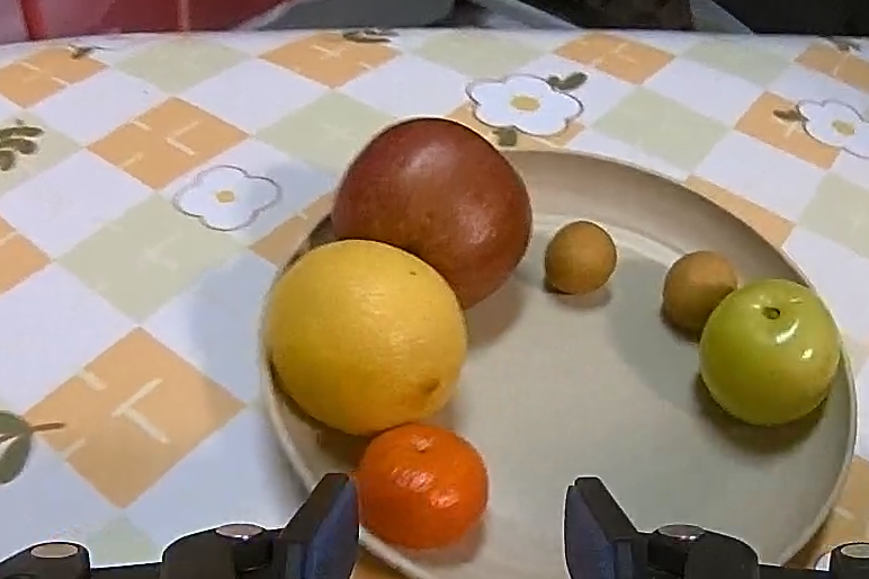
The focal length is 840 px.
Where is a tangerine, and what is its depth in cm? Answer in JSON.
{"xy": [421, 484], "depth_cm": 21.8}
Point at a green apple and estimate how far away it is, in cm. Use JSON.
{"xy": [770, 353], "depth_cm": 25.2}
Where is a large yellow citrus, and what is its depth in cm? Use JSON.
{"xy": [368, 336], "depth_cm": 22.7}
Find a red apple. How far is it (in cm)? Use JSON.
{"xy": [436, 206], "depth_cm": 26.0}
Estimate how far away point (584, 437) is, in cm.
26.6
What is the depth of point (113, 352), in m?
0.277
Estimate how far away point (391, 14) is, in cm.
122.3
